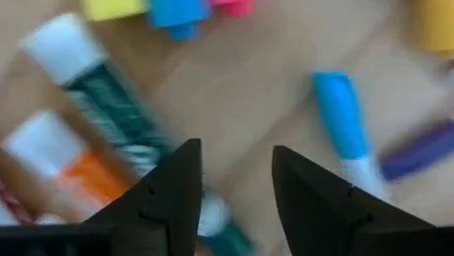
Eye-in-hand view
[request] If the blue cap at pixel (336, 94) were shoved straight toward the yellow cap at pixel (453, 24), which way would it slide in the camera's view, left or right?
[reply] Right.
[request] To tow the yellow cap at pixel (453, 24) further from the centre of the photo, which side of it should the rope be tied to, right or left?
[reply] Right.
